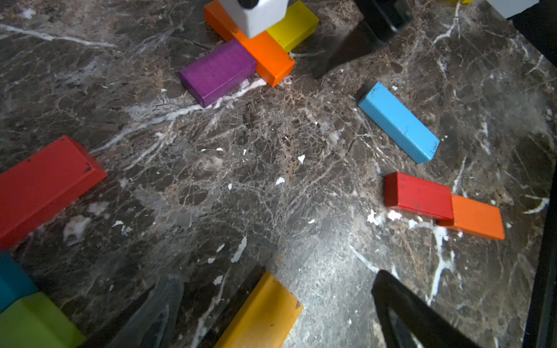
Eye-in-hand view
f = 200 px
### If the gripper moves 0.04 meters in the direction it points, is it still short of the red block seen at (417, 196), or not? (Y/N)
Y

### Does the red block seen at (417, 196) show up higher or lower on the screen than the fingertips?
higher

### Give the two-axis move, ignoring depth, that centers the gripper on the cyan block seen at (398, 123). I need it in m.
0.122 to the right / 0.038 up

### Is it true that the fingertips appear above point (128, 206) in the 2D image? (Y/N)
N

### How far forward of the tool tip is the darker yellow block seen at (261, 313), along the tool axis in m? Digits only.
0.007

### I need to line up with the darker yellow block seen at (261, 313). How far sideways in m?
0.007 to the left

